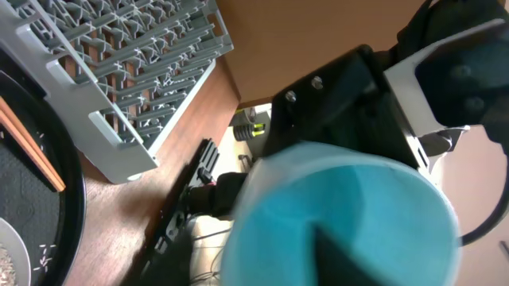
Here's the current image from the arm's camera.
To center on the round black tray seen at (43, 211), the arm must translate left.
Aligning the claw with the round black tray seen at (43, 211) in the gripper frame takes 26.1 cm left and 14.3 cm down.
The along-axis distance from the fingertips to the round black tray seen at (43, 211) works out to 17.5 cm.
